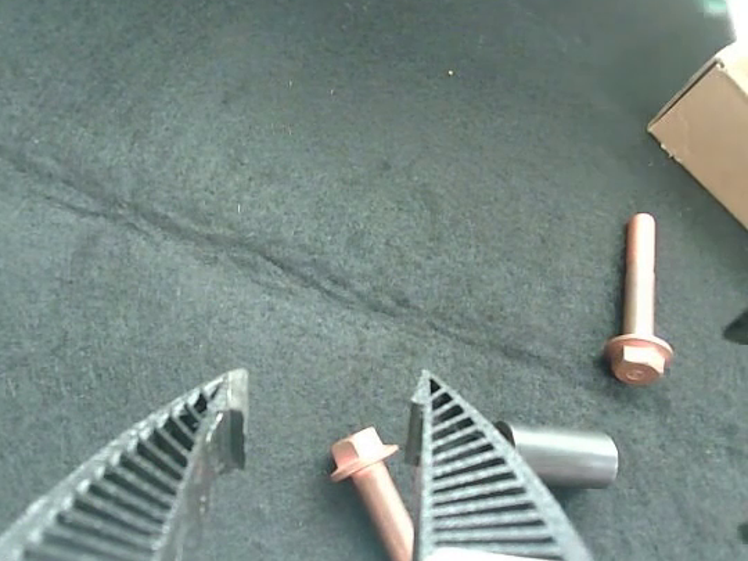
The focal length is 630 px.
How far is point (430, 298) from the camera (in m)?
0.22
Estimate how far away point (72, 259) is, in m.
0.20
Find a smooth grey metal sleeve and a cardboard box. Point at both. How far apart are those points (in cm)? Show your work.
Smooth grey metal sleeve: pixel (564, 455), depth ≈ 18.2 cm
Cardboard box: pixel (708, 128), depth ≈ 26.1 cm
Offset in the image plane ≈ 14.8 cm
Depth offset = 26.1 - 18.2 = 7.9 cm
Straight-line distance = sqrt(offset in the image plane^2 + depth offset^2) = sqrt(14.8^2 + 7.9^2) = 16.8 cm
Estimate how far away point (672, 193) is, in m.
0.27
